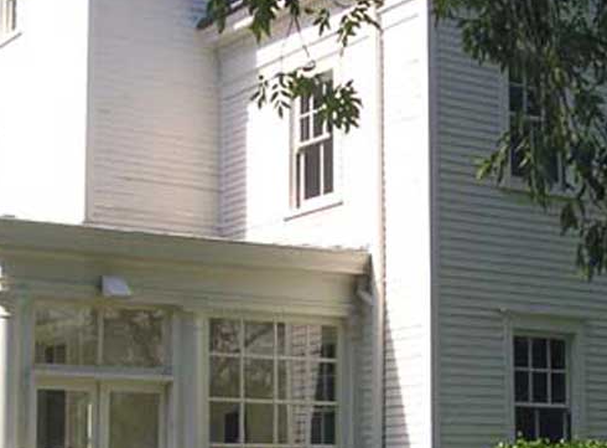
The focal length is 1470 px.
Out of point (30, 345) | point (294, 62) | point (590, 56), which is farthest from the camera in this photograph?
point (294, 62)

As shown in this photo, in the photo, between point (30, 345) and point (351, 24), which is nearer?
point (351, 24)

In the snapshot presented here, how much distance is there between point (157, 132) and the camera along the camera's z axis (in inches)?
765

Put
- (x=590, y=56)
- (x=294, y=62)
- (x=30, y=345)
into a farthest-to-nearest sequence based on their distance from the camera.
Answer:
(x=294, y=62) → (x=30, y=345) → (x=590, y=56)

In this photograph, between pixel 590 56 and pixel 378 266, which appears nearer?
pixel 590 56

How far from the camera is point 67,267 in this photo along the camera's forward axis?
15.2 metres

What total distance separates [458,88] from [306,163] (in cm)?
245

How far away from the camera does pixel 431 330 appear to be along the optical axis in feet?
51.7

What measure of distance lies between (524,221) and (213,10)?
22.9ft

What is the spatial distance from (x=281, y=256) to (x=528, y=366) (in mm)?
3138

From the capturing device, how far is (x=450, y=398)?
15.8m

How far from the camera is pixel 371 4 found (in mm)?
11644

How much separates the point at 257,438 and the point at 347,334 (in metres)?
1.59

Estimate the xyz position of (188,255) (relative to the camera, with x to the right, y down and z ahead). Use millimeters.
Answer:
(-1229, 333, 15745)

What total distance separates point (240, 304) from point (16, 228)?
2.79 meters

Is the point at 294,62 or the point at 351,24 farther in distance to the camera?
the point at 294,62

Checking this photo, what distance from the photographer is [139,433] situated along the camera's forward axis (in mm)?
15980

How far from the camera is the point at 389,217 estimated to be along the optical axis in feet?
54.3

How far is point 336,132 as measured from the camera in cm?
1741

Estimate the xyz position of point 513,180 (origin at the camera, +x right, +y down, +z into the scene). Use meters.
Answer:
(2.40, -0.49, 16.89)

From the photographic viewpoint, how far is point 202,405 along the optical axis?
1589cm

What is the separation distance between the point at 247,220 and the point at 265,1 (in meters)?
8.65

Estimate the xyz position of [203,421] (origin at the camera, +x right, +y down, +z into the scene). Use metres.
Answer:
(-1.09, 2.15, 15.92)
